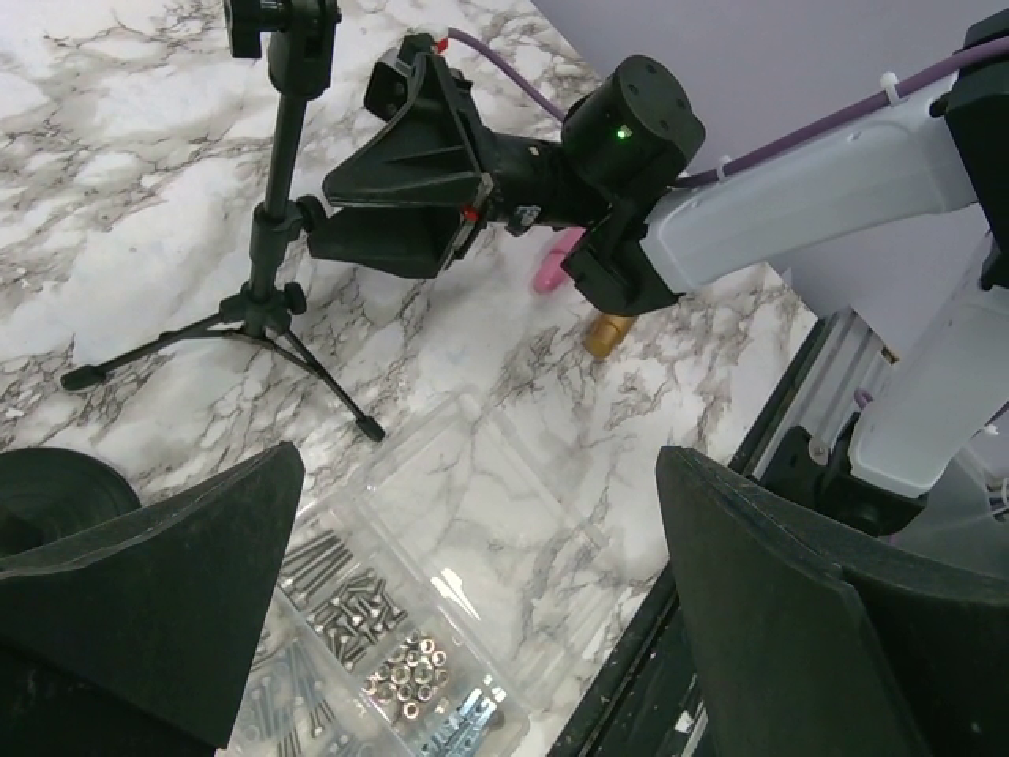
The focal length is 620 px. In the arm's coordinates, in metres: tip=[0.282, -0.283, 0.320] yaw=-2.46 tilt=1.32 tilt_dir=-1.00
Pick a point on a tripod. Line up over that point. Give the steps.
Tripod: at (303, 24)
Going straight down, the gripper lands at: (311, 589)
Gap right in the picture ≈ -0.060 m
Gap up in the picture ≈ 0.149 m
Picture right, in the arm's axes = (cos(yaw), sin(yaw)) = (cos(-2.46), sin(-2.46)) = (-0.777, -0.630)
Picture up, in the arm's axes = (-sin(yaw), cos(yaw)) = (0.630, -0.777)
Move = gap right · picture right + gap up · picture up = -0.060 · (-0.777, -0.630) + 0.149 · (0.630, -0.777) = (0.140, -0.078) m
Target = tip + move = (0.282, -0.283) + (0.140, -0.078) = (0.422, -0.361) m
Distance to move = √(0.140² + (-0.078)²) = 0.160 m
Lined up before the move (within 0.02 m)? 0.160 ≥ 0.02, so no
